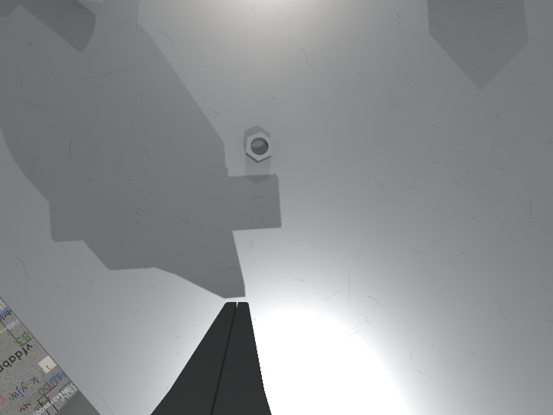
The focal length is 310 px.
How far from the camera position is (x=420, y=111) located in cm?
16.9

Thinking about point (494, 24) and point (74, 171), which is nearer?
point (74, 171)

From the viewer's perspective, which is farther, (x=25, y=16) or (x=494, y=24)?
(x=494, y=24)

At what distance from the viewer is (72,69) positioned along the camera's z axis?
0.15 m

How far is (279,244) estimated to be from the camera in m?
0.16

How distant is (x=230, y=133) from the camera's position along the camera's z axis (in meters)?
0.16

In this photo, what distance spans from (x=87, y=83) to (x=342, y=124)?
0.13 metres

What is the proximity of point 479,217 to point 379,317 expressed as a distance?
0.08 m

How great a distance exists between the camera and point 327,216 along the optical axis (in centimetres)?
16.1

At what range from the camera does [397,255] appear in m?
0.17

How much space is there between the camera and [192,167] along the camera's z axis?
155 millimetres

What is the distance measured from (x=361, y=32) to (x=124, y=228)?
161 mm

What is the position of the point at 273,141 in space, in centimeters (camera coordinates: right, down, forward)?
(-0.1, -3.4, 16.0)

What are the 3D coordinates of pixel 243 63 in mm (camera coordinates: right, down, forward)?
(-17, -75, 160)

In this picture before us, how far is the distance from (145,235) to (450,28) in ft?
0.65

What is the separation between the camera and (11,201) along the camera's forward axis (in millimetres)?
146

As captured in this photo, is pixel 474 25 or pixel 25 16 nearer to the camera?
pixel 25 16

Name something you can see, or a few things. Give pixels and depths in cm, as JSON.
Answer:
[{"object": "nut", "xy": [261, 138], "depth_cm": 15.4}]
